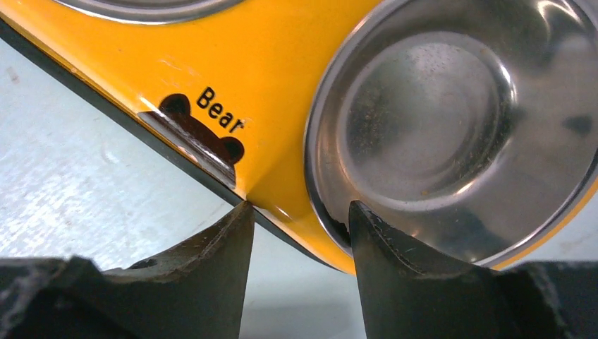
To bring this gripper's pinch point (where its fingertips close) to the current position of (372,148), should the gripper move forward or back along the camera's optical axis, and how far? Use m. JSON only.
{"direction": "forward", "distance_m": 0.024}

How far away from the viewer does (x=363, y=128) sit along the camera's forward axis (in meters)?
0.168

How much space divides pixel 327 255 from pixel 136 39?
13.6cm

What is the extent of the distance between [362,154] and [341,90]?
0.041 meters

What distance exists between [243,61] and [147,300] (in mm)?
102

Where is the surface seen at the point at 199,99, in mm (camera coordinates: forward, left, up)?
(128, 43, 30)

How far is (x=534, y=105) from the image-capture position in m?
0.160

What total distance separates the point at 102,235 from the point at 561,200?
260mm

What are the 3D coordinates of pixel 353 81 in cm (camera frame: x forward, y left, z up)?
(15.4, -2.6, 4.5)

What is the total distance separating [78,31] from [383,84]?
0.137 meters

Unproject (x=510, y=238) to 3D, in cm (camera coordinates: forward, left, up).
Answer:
(16.9, -11.8, -3.8)

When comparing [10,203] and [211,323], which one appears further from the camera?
[10,203]

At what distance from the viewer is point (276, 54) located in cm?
12.8

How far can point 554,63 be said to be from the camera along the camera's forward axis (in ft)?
0.487

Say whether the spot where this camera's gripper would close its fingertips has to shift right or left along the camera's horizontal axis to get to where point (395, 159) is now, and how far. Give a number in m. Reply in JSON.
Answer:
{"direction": "right", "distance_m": 0.056}

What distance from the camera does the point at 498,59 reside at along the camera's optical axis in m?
0.158

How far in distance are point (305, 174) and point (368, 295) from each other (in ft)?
0.212

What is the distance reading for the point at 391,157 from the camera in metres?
0.178

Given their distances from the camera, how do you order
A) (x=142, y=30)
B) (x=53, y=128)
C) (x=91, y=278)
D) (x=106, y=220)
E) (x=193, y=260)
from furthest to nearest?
(x=106, y=220) > (x=53, y=128) > (x=142, y=30) > (x=193, y=260) > (x=91, y=278)

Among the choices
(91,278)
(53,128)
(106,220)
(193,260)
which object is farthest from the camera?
(106,220)

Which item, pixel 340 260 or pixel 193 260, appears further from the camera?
pixel 340 260

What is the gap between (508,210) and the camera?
6.78 inches

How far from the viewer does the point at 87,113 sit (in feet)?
0.511

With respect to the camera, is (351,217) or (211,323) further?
(351,217)

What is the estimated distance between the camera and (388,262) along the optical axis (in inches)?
3.10

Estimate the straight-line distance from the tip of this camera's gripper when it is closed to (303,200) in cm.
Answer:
0.6

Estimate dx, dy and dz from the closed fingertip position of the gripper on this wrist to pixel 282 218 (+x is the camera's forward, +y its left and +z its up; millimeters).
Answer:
(6, 9, -7)
